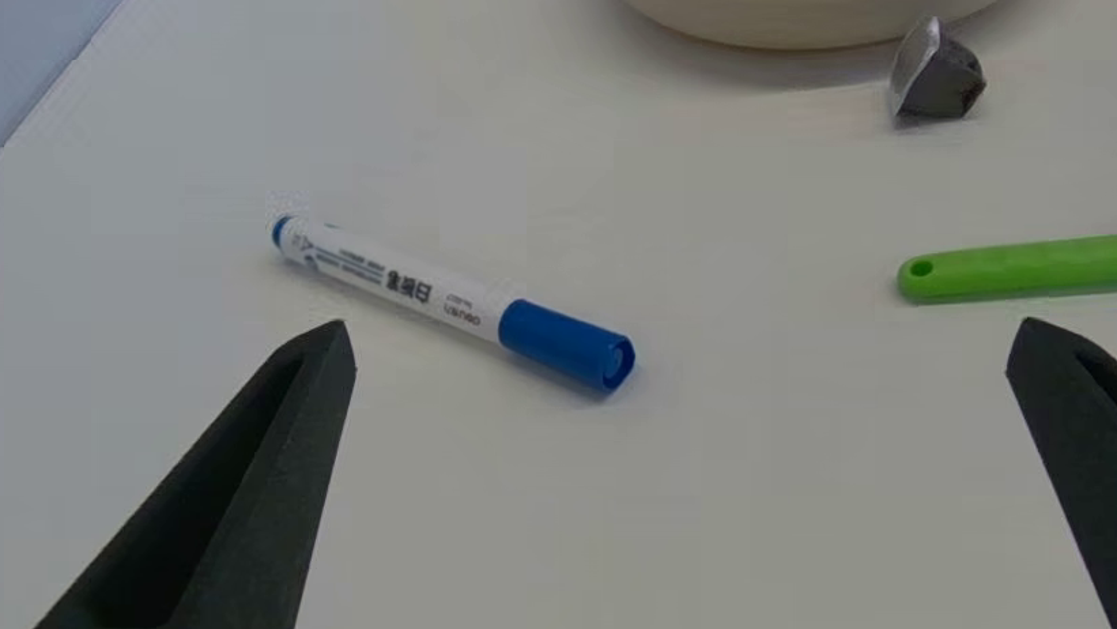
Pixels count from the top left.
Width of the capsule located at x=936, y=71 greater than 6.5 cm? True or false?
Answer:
false
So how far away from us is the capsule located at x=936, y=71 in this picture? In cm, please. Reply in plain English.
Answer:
The capsule located at x=936, y=71 is at a depth of 29.8 cm.
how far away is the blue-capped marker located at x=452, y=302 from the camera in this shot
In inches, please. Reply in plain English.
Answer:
The camera sees the blue-capped marker located at x=452, y=302 at a depth of 10.6 in.
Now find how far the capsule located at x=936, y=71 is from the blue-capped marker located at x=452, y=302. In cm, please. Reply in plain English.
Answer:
The distance from the blue-capped marker located at x=452, y=302 to the capsule located at x=936, y=71 is 18.1 cm.
